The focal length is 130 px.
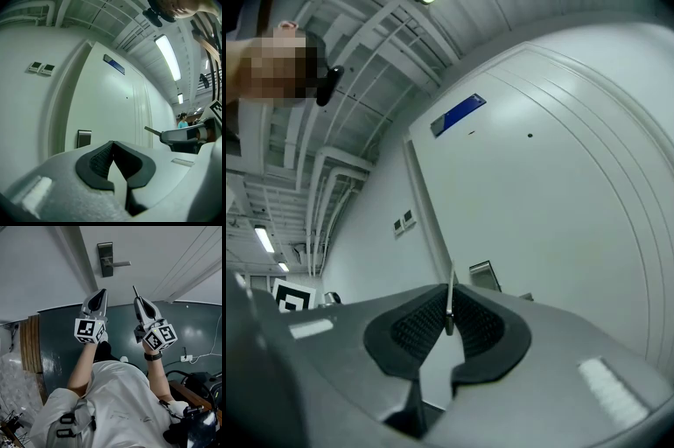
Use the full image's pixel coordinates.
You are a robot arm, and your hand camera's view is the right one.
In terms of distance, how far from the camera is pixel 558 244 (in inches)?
11.47

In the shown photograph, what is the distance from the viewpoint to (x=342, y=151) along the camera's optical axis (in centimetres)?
81.5

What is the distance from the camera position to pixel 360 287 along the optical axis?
1.088 meters

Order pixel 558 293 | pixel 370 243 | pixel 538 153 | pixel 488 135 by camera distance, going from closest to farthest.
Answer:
pixel 558 293 → pixel 538 153 → pixel 488 135 → pixel 370 243

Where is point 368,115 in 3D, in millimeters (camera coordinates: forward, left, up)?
(852, 729, 961)

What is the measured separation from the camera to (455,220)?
45.5 centimetres

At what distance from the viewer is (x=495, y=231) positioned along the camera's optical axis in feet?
1.260

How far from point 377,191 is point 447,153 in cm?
74.5

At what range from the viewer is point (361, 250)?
1066 mm

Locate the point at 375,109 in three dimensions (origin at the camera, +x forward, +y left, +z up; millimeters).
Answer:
(832, 655, 998)

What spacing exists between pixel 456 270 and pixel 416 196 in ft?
1.428

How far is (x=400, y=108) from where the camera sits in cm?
91.5

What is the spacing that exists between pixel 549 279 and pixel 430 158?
2.038 ft

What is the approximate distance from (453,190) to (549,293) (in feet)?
1.467

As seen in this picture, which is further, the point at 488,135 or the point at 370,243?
the point at 370,243

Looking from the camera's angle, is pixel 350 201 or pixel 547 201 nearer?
pixel 547 201

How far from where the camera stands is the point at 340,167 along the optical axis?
0.921 metres

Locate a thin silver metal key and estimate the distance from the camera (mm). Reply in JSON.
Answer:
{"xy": [449, 314], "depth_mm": 88}
